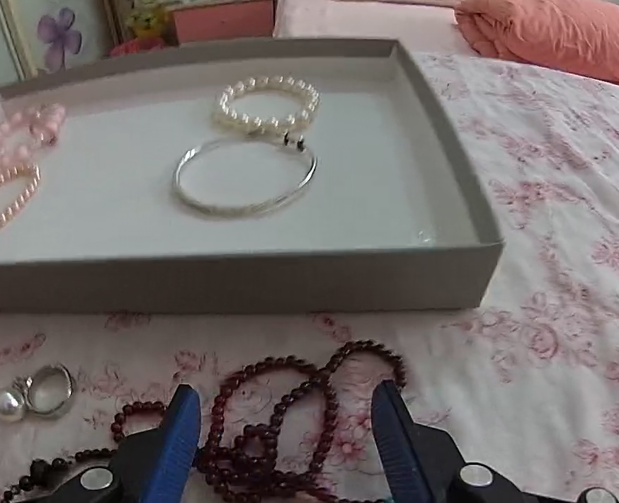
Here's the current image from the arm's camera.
Checking: how far is pixel (x=143, y=345) from my camera right now?
[a] 0.312m [b] 0.152m
=> b
Checking: how far is pixel (x=522, y=90) from my camera right now?
[a] 0.307m [b] 0.188m
=> a
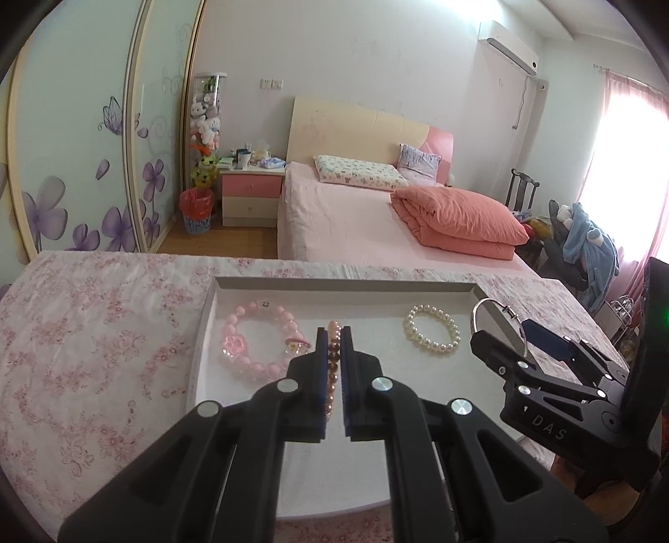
Checking: how far is pixel (x=368, y=257) from my camera right now?
[a] 0.985m [b] 1.558m [c] 2.464m
=> a
Checking: how far is pixel (x=386, y=479) from my camera right now?
[a] 0.074m [b] 0.136m
=> b
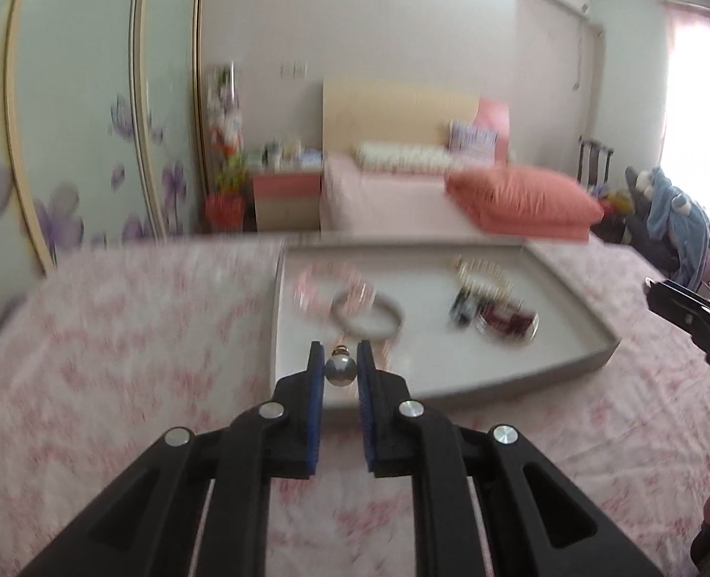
Checking: how far is pixel (x=205, y=290) from my camera right now?
[a] 0.166m [b] 0.310m
=> b
Checking: how far is pixel (x=455, y=441) from my camera right now?
[a] 0.031m [b] 0.065m
=> b
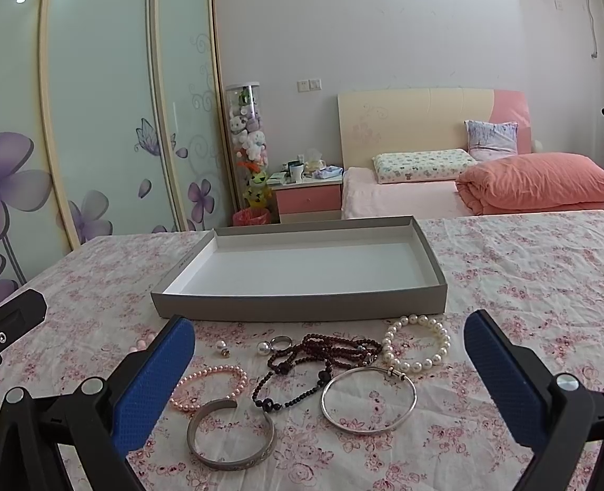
Checking: how far is pixel (x=559, y=284) from my camera right now?
[a] 0.142m [b] 0.298m
=> b
Checking: how far is pixel (x=86, y=362) from my camera right now?
[a] 0.180m [b] 0.288m [c] 0.461m [d] 0.738m
=> b
